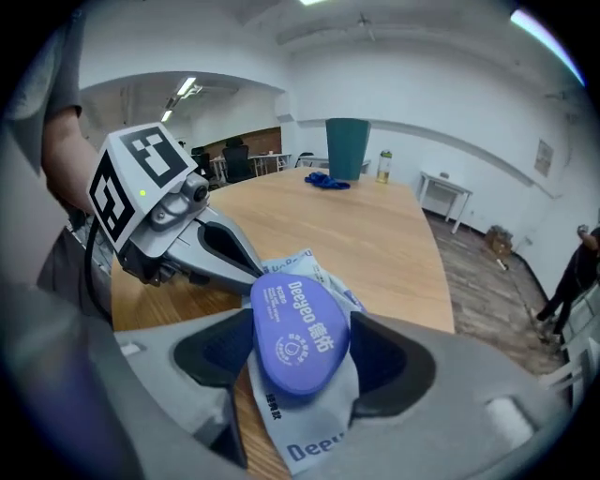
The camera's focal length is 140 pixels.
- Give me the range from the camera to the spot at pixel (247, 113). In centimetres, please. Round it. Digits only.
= 274
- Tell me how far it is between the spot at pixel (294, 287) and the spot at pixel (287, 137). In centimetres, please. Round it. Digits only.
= 346
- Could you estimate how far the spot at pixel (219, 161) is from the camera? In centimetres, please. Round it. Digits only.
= 340
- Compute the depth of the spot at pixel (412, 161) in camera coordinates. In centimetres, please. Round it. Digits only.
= 185
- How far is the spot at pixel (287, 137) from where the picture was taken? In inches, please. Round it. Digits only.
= 106
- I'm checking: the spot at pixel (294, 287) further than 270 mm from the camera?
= No.
